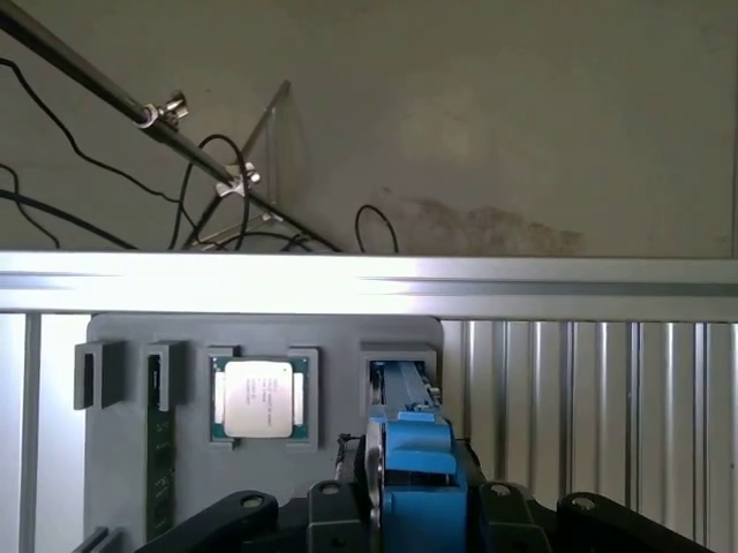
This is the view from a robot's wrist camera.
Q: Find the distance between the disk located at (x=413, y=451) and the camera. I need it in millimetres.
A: Close to 100 mm.
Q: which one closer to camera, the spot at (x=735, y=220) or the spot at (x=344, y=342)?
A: The spot at (x=344, y=342) sits closer.
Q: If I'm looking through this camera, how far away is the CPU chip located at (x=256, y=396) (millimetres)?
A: 249 mm.
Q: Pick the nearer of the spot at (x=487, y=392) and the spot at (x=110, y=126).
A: I'd say the spot at (x=487, y=392).
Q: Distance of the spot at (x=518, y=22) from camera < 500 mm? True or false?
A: False
